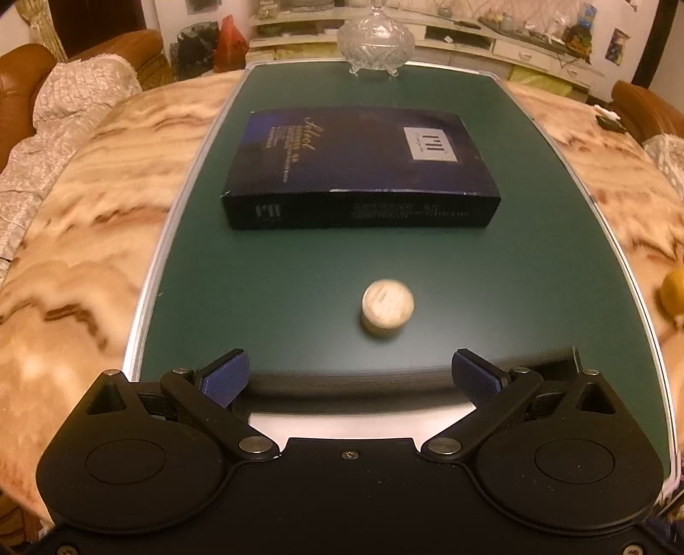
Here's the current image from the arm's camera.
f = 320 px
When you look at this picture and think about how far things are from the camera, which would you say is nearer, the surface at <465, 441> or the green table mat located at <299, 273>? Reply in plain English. The surface at <465, 441> is nearer the lens.
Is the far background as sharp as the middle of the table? No, the far background looks softer and a bit blurry.
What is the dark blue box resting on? The dark blue box is resting on a dark green surface on top of the table.
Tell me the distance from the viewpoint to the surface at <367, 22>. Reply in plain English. Estimated at 0.463 metres.
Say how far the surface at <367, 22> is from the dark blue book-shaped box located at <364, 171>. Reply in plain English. 0.407 metres or so.
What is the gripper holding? Nothing; it is empty.
